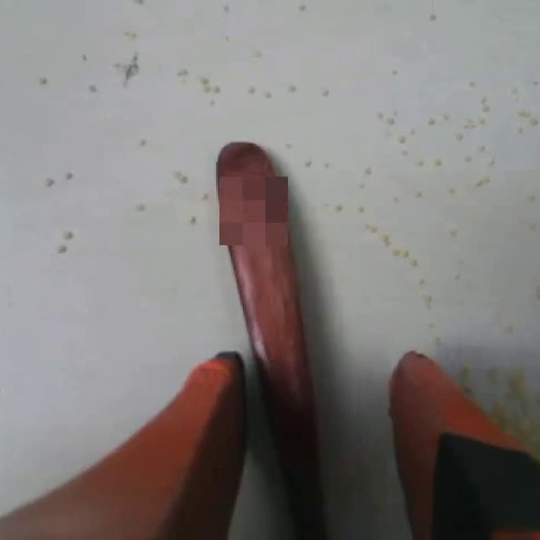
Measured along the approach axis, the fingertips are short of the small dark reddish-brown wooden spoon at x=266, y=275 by 0.01 m.
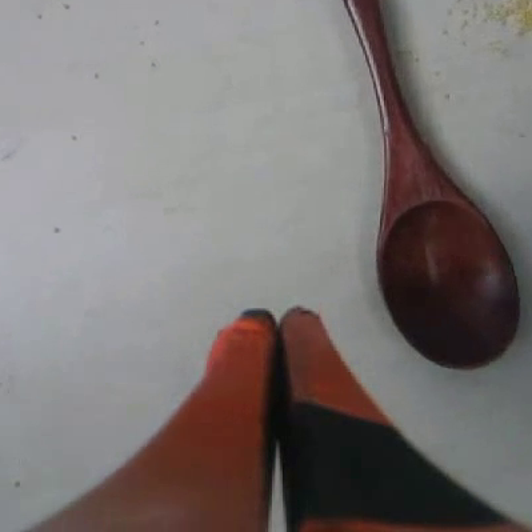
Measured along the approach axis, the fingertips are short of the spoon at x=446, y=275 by 0.08 m.
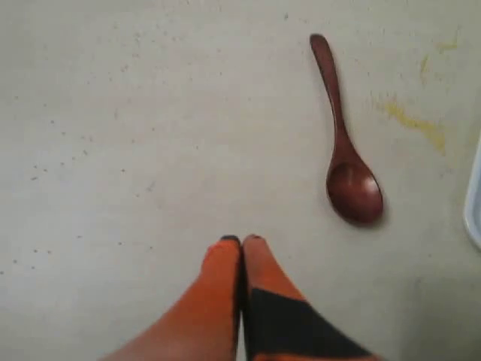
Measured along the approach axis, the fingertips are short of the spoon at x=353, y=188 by 0.15 m.
